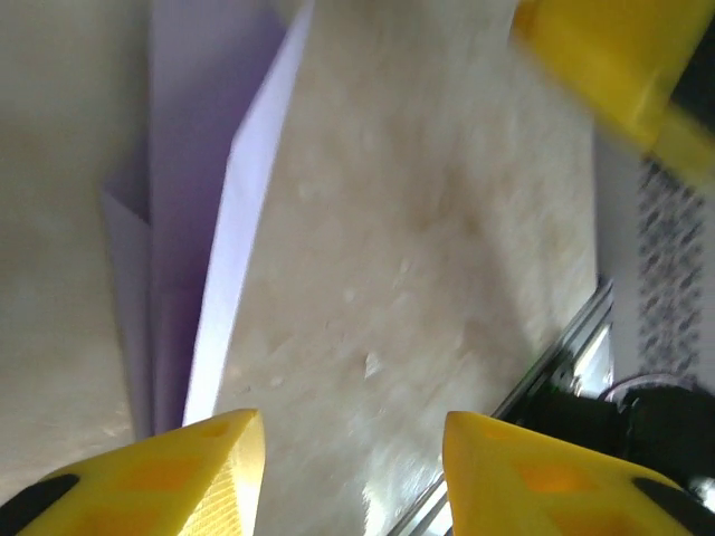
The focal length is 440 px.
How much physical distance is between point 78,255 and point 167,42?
7.5 cm

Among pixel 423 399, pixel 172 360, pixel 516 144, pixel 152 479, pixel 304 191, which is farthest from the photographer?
pixel 516 144

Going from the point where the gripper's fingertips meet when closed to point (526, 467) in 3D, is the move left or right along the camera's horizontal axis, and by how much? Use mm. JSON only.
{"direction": "right", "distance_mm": 28}

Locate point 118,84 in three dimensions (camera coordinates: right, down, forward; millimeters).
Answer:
(-70, -57, 132)

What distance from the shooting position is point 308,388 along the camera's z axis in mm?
197

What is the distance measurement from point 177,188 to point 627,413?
374mm

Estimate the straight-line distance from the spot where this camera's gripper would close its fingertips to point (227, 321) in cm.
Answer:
8.6

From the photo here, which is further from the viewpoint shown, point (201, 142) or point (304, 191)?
point (304, 191)

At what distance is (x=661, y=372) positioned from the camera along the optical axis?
617 mm

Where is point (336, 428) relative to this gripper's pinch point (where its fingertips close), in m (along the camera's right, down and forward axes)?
(-0.007, 0.041, 0.118)

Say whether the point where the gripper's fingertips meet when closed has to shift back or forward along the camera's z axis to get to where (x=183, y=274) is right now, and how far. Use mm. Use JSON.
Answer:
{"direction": "forward", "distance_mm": 57}

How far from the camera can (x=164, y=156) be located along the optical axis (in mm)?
144

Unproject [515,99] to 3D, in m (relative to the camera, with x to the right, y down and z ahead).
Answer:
(0.134, -0.140, 0.355)

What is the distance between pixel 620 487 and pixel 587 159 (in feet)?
1.786

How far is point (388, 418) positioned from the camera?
0.242 meters

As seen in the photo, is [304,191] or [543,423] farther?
[543,423]

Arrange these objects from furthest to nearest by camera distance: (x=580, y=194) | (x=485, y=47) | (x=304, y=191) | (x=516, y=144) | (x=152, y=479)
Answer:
(x=580, y=194) → (x=516, y=144) → (x=485, y=47) → (x=304, y=191) → (x=152, y=479)

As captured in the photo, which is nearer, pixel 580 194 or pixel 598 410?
pixel 598 410

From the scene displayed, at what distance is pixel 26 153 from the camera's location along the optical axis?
0.116m

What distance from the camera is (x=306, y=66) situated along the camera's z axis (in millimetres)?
188

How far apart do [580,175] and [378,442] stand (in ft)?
1.369

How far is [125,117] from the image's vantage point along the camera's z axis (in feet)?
0.440

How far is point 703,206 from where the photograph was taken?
1.788ft

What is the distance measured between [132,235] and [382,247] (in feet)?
0.420

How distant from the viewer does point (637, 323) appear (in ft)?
2.047

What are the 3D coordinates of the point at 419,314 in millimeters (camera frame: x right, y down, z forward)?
(41, 25, 262)

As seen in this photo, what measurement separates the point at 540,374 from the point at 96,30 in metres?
0.423
